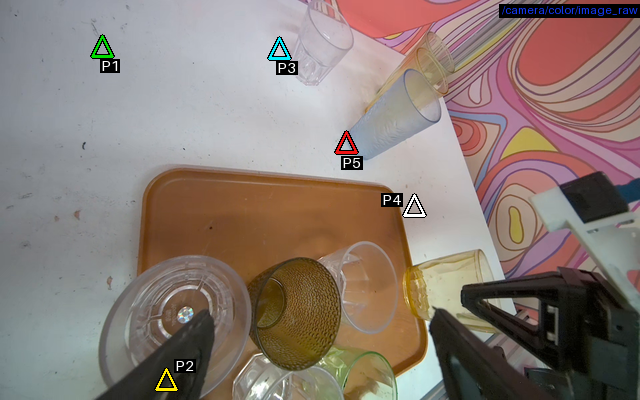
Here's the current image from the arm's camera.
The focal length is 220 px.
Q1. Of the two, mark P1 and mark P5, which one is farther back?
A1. Mark P5 lies farther out.

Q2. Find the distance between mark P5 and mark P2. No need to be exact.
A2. Roughly 39 centimeters.

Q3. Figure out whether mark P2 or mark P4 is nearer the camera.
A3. That would be mark P2.

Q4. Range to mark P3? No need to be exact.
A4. About 39 centimeters from the camera.

